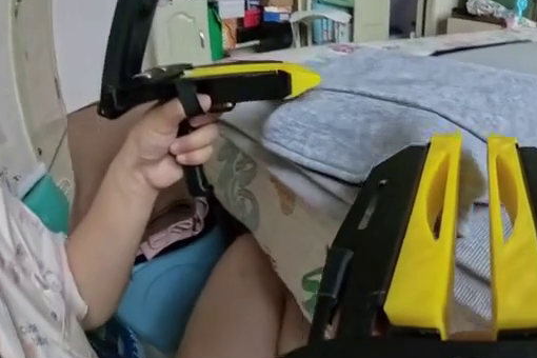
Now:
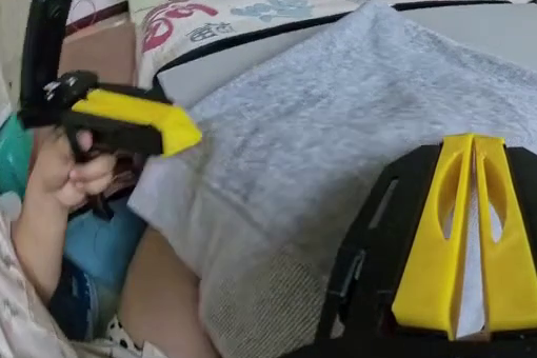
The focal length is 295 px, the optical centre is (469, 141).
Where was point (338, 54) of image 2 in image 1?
[416, 79]
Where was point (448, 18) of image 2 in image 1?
[487, 56]
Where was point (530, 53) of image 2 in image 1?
out of view
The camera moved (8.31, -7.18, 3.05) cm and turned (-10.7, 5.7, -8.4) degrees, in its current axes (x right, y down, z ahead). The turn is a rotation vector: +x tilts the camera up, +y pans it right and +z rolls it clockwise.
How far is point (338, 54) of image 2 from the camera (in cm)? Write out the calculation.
Match in image 1: (416, 79)
Lens distortion: too large to triangulate
Depth ≈ 39.9 cm
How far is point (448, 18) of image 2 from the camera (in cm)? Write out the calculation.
Match in image 1: (487, 56)
Lens distortion: too large to triangulate
Depth ≈ 83.3 cm
